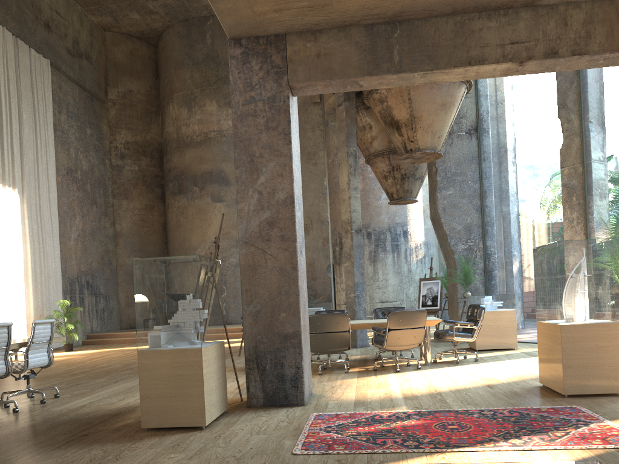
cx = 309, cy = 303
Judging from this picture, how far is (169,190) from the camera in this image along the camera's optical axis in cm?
2039

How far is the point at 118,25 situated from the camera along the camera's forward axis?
19582 millimetres

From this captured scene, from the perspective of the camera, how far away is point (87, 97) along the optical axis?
60.4 feet

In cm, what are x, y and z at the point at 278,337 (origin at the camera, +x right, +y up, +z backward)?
(-32, -35, -552)

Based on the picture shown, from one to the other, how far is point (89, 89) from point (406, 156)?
13.8 metres

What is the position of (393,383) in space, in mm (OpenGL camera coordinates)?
(1045, -994, -6582)

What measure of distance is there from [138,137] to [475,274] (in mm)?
14726

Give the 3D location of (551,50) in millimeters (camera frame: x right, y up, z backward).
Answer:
(2363, 2474, -5184)

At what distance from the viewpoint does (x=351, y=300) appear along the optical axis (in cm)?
1153

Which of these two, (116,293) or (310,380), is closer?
(310,380)

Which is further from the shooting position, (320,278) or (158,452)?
(320,278)

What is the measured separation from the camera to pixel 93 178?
61.0 feet

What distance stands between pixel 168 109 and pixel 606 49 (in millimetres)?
17774

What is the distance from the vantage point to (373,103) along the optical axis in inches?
392

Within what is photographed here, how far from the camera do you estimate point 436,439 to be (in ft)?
13.0

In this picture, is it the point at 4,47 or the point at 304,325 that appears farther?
the point at 4,47

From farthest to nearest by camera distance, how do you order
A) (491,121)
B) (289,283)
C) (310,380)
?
(491,121) → (310,380) → (289,283)

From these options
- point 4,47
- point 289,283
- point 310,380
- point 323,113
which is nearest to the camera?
point 289,283

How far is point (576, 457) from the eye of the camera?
3391 mm

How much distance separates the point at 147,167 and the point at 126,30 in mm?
5048

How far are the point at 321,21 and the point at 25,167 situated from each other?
1210cm

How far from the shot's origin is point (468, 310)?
8642mm

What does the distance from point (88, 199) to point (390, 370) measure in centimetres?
1432
